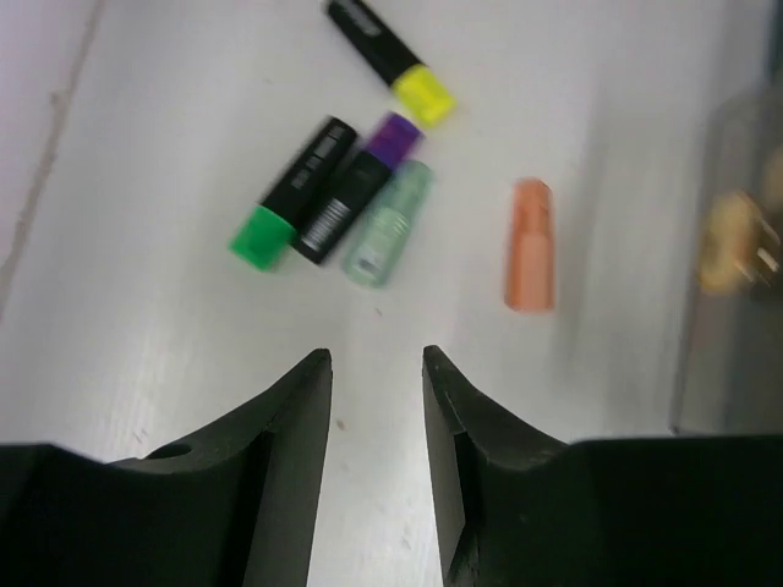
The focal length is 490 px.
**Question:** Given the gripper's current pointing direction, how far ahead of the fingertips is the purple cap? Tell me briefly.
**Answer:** Looks like 17.9cm.

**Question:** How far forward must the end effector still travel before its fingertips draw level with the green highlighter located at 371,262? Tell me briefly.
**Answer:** About 11.7cm.

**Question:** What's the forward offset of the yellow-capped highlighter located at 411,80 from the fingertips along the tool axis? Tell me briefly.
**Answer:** Around 21.2cm forward.

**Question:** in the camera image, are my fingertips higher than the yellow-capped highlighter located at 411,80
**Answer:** No.

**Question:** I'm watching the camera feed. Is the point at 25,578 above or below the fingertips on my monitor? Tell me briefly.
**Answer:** The point at 25,578 appears below the fingertips in the picture.

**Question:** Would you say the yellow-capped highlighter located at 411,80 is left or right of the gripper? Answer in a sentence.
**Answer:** The answer is right.

